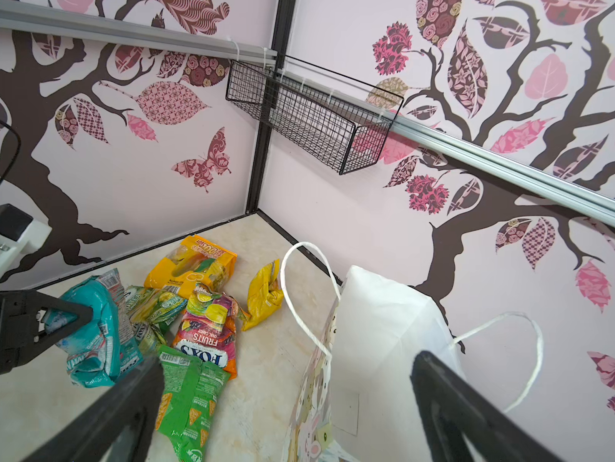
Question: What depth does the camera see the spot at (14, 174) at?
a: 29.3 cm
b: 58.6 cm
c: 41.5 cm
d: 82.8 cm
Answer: c

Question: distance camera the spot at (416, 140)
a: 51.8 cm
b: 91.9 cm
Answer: a

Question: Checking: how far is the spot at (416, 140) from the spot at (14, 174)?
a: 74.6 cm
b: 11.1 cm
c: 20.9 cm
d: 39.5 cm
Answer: a

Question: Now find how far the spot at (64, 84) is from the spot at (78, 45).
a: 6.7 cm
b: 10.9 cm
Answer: a

